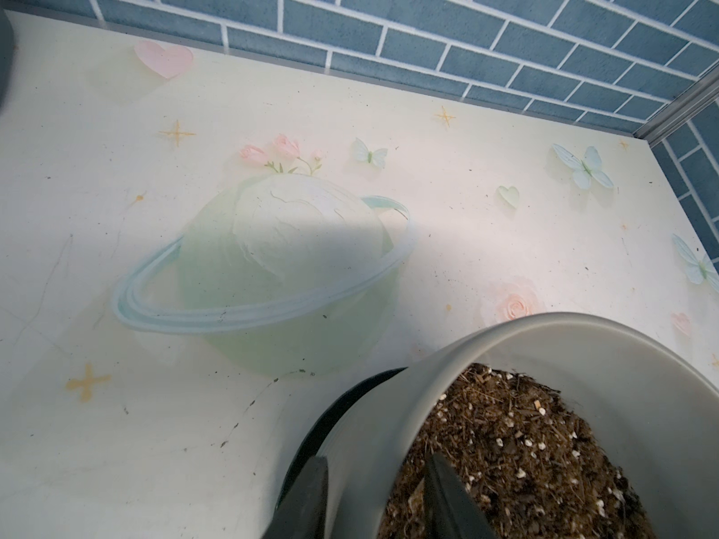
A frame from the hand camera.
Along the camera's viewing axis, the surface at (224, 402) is 22.6 cm out.
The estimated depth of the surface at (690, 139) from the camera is 52.1 cm.
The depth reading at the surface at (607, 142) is 53.1 cm.
